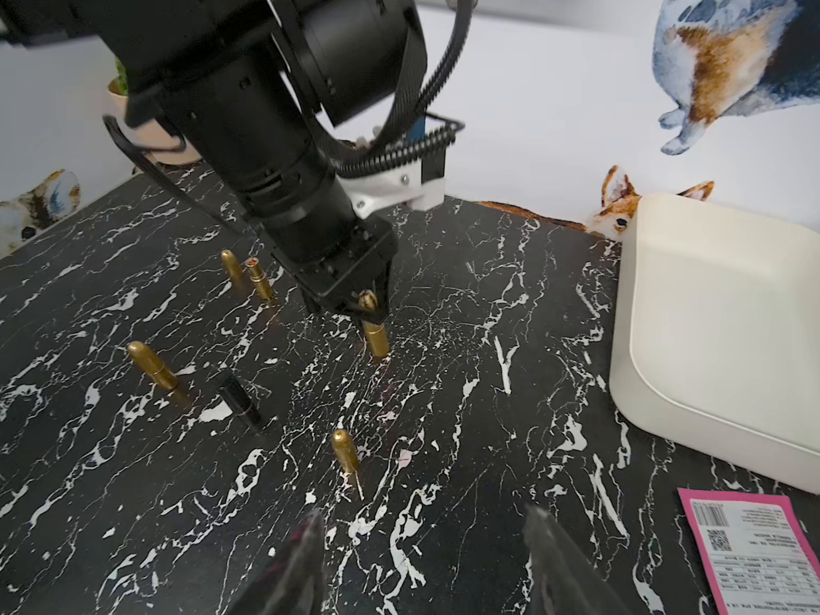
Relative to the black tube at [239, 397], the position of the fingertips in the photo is lower.
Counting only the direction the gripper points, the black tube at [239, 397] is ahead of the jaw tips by 9 inches.
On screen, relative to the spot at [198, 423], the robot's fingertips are lower.
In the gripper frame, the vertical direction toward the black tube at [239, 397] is down.
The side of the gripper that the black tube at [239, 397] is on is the left.
